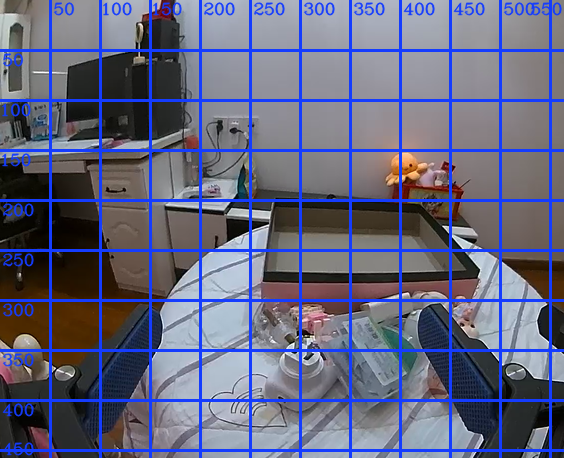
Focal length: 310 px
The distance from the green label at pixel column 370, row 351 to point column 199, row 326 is 0.19m.
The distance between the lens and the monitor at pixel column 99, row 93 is 1.38m.
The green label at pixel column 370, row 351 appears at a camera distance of 0.25m.
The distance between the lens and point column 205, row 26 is 1.33m.
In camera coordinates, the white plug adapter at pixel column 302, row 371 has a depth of 0.23m.
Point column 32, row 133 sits 1.64m from the camera.
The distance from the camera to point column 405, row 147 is 1.48m.
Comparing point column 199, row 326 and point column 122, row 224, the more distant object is point column 122, row 224.
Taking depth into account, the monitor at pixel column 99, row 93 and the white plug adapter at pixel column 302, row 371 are 1.77m apart.
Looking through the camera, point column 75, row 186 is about 1.83m away.
